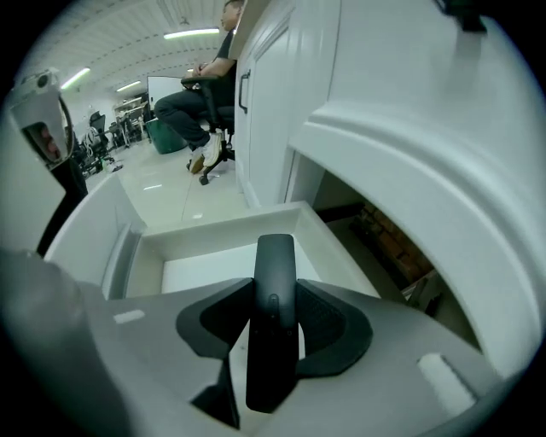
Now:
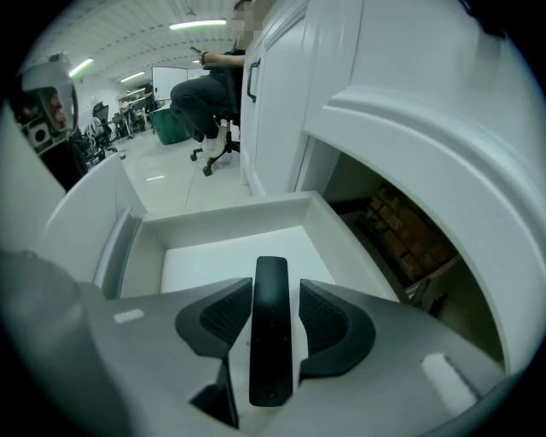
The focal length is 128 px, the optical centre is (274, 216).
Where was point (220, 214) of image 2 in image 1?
[214, 227]
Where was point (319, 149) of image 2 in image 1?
[305, 163]
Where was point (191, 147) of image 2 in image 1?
[187, 156]
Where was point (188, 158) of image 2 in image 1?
[184, 167]
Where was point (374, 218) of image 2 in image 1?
[369, 220]
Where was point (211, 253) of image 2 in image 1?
[207, 263]
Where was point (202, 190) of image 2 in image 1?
[199, 199]
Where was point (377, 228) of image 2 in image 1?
[373, 230]
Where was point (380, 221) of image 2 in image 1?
[375, 223]
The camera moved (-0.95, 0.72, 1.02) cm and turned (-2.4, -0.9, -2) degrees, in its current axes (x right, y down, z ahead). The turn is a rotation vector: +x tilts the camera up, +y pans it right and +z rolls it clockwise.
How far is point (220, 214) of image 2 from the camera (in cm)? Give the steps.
Same point in image 1: (214, 227)
Lens distortion: small
With the camera's turn undone = (214, 227) rotated by (2.4, 0.9, 2) degrees = (216, 220)
Shift in y = 220 - 214 = 6 px, too small to triangulate
Depth ≈ 14.2 cm
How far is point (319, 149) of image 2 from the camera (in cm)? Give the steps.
Same point in image 1: (305, 163)
Lens distortion: too large to triangulate
Depth ≈ 15.1 cm
